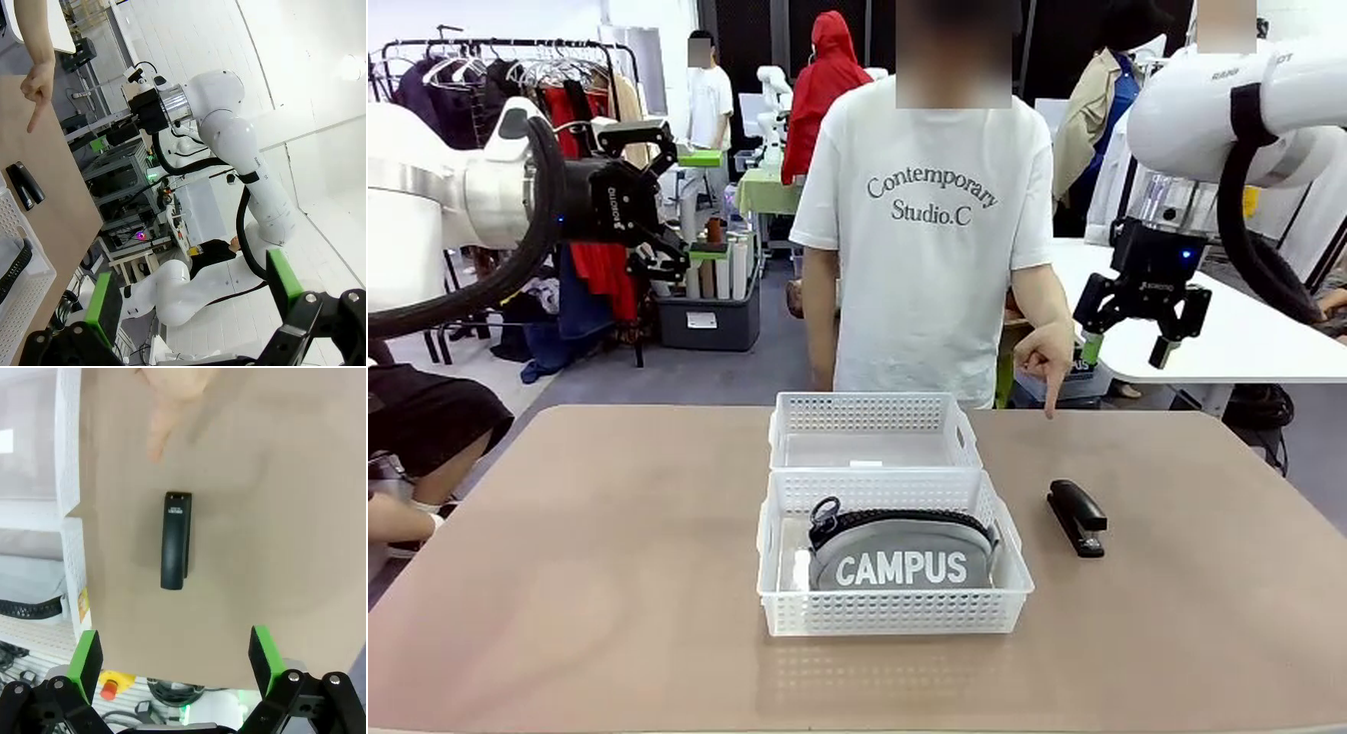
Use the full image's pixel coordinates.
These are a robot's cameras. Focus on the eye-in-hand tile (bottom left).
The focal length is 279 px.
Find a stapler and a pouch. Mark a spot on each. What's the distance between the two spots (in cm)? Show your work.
Stapler: pixel (176, 539), depth ≈ 32.5 cm
Pouch: pixel (10, 588), depth ≈ 38.1 cm
Offset across the image ≈ 26.5 cm
Depth offset = 38.1 - 32.5 = 5.6 cm
Straight-line distance = √(offset across the image² + depth offset²) = √(26.5² + 5.6²) = 27.1 cm
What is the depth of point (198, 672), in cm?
46.8
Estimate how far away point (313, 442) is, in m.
0.296
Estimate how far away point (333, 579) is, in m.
0.365
